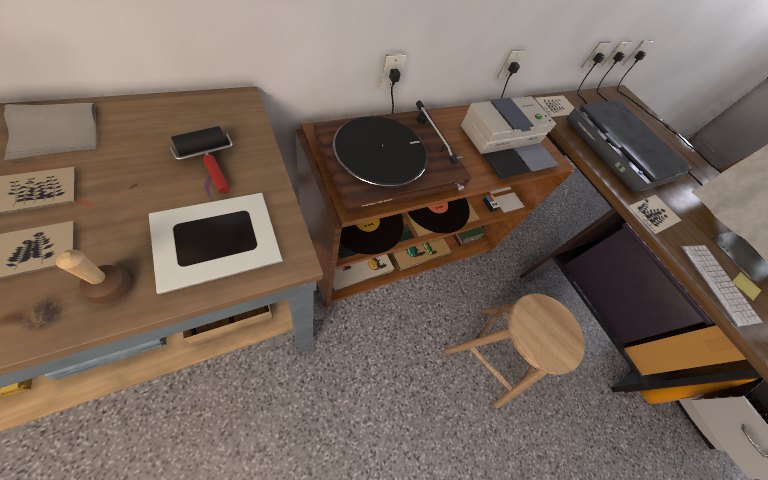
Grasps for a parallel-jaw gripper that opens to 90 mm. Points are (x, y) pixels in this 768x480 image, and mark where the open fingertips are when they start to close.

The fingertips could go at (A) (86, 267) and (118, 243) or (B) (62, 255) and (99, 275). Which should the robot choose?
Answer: B

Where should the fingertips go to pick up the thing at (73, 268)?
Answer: [[63, 280], [98, 254]]

